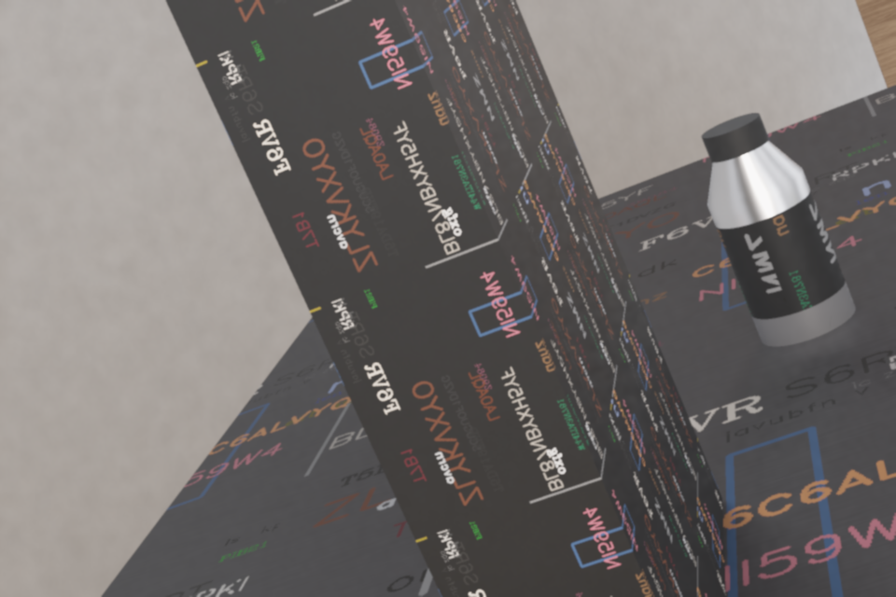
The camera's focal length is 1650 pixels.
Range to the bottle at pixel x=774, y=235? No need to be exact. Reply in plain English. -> 31 inches, roughly.
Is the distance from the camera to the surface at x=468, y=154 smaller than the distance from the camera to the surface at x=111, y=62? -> yes
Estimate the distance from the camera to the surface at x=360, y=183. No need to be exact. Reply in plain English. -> Looks like 17 inches.
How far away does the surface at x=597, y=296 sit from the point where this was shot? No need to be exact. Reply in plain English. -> Its depth is about 22 inches.
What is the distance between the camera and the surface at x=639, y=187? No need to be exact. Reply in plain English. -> Approximately 51 inches.
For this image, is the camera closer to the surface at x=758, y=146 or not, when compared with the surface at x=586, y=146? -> yes
